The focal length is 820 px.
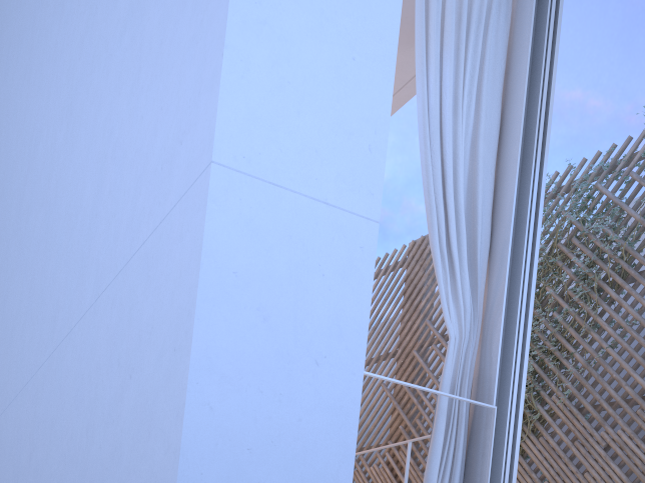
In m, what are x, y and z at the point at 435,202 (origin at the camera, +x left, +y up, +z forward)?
(-0.45, 0.14, 3.71)

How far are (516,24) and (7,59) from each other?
209 cm

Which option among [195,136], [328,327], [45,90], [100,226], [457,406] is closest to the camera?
[328,327]

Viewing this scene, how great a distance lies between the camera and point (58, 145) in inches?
73.5

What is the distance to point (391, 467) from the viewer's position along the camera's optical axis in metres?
6.65

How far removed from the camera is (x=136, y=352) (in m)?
0.98

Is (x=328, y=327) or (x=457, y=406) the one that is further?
(x=457, y=406)

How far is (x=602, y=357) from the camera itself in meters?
5.39

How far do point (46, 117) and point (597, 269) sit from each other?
14.5 ft

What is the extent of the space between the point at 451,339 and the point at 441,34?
1.24 m

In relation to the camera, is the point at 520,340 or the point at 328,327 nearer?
the point at 328,327

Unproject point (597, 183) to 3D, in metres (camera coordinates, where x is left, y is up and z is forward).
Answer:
(-1.74, 0.32, 5.93)

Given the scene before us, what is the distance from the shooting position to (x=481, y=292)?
3.70 meters

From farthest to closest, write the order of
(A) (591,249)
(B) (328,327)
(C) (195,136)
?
(A) (591,249) → (C) (195,136) → (B) (328,327)

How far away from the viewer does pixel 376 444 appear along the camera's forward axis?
6.91 metres

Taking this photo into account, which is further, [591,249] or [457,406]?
[591,249]

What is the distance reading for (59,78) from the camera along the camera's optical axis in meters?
2.02

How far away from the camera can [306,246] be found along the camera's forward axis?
905 millimetres

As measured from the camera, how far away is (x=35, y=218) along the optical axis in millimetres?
2015

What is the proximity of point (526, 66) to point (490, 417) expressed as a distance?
57.4 inches

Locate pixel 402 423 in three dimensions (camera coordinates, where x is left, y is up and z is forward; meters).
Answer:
(-0.66, -1.38, 6.78)

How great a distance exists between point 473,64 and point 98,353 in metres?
3.13

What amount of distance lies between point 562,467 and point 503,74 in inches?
94.5
